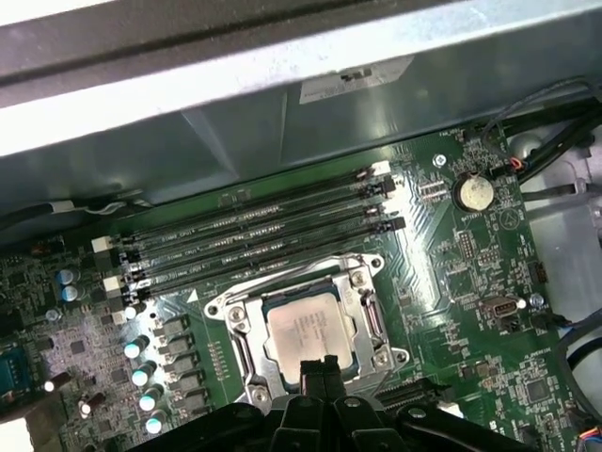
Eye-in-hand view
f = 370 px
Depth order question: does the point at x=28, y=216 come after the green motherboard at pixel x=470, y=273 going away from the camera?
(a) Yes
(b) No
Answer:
b
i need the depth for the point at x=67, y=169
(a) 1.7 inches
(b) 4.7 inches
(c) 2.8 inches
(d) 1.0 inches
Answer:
b
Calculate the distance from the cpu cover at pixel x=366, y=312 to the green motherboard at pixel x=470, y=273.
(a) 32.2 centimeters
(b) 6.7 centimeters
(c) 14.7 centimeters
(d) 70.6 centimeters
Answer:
b
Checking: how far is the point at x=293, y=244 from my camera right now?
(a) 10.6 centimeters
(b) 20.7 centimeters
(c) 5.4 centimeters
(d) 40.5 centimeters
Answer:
b
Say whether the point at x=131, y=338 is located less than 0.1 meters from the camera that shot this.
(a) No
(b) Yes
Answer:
a
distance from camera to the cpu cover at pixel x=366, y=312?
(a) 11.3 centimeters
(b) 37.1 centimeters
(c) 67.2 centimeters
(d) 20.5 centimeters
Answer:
d
